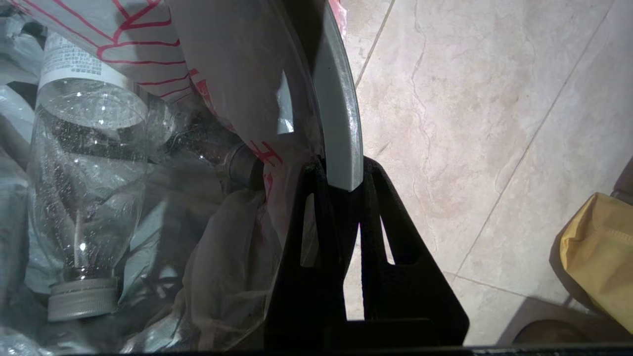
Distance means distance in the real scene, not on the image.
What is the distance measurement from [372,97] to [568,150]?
0.354 metres

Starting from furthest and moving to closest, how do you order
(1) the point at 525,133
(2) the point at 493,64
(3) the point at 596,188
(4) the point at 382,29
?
(3) the point at 596,188 → (1) the point at 525,133 → (2) the point at 493,64 → (4) the point at 382,29

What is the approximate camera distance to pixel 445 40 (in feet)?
1.355

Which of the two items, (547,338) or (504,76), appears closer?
(504,76)

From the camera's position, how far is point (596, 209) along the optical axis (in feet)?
1.765

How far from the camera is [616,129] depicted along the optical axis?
20.29 inches

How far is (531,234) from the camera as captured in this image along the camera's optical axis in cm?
55.4

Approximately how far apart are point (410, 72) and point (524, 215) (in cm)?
33.0

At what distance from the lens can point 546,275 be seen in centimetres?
59.5

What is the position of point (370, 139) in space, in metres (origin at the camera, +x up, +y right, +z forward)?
(0.055, 0.072, 0.440)

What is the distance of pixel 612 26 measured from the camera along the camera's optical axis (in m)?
0.454

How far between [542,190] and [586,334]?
40.2cm

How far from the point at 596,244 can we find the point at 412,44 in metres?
0.455

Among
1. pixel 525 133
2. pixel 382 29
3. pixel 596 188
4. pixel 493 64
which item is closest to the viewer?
pixel 382 29

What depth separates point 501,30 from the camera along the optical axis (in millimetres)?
423

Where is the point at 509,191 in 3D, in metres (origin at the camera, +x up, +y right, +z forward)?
(-0.019, 0.313, 0.515)

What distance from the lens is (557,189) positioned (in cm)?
53.4

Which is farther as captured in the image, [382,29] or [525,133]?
[525,133]

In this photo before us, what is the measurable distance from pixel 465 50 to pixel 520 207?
0.286 meters

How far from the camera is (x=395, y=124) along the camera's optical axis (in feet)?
1.441

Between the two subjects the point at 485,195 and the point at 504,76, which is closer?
the point at 504,76

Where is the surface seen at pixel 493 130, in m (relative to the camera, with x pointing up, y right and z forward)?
(0.073, 0.263, 0.473)

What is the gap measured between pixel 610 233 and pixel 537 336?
24.4 centimetres
